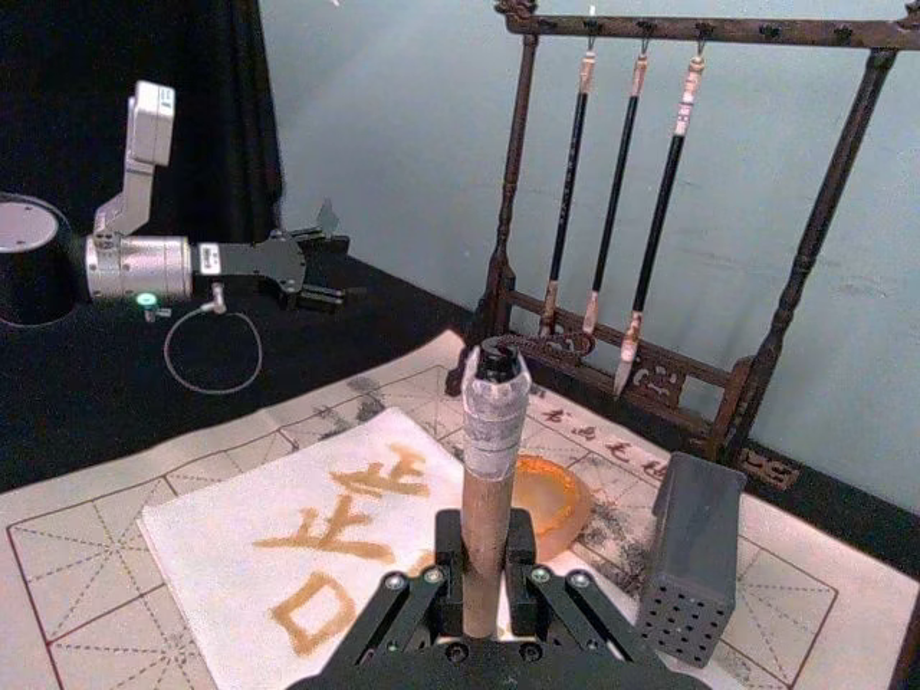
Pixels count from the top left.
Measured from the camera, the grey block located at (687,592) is 305 mm away.
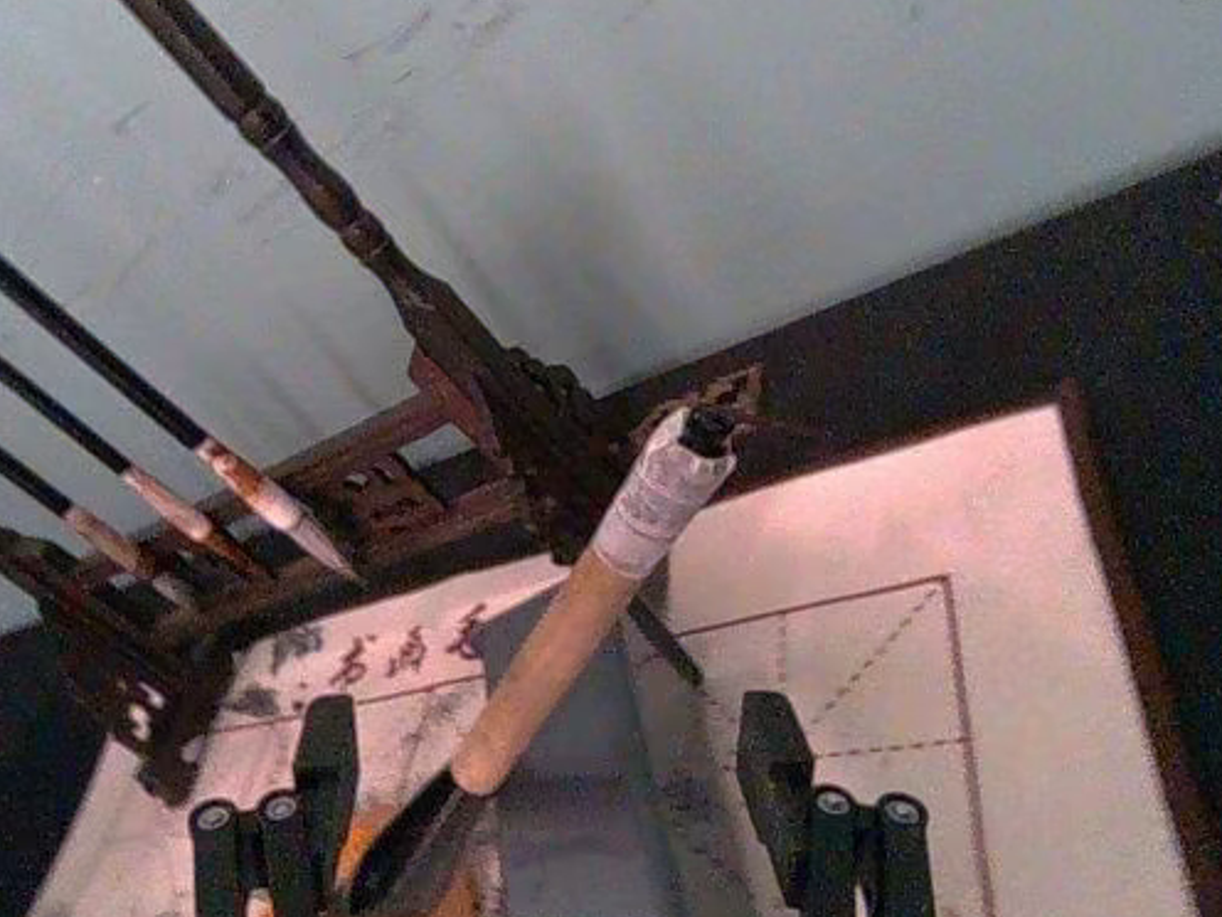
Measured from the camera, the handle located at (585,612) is 192 mm away.
